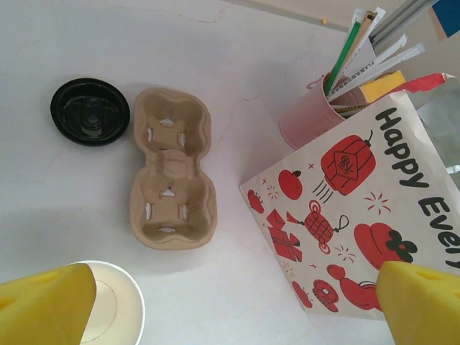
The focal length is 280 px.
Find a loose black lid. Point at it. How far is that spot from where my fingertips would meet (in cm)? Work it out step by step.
Where the fingertips would meet: pixel (235, 277), depth ≈ 9.4 cm
Loose black lid: pixel (90, 111), depth ≈ 36.7 cm
Forward = object depth - fingertip depth = 36.7 - 9.4 = 27.3 cm
Right of the fingertips ≈ -18.4 cm
Down from the fingertips ≈ -11.4 cm
Straight-line distance = √(forward² + right² + down²) = √(27.3² + (-18.4)² + (-11.4)²) = 34.8 cm
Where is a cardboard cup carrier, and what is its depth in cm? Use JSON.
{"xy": [173, 179], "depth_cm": 35.3}
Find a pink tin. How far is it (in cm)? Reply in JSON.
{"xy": [313, 118], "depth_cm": 44.2}
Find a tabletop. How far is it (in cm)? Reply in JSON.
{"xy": [237, 50], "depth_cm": 53.4}
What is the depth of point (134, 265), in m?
0.334
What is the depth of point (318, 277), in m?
0.351
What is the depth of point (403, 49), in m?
0.761
